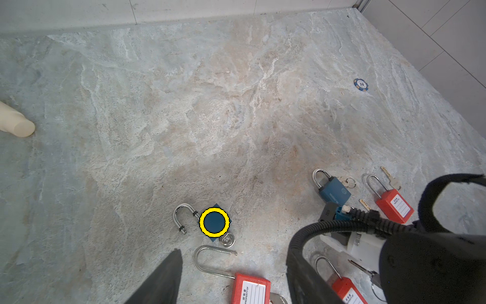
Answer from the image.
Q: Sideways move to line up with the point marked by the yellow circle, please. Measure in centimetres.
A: 2.7 to the left
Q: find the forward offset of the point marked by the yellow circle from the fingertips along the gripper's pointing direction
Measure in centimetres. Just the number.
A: 12.0
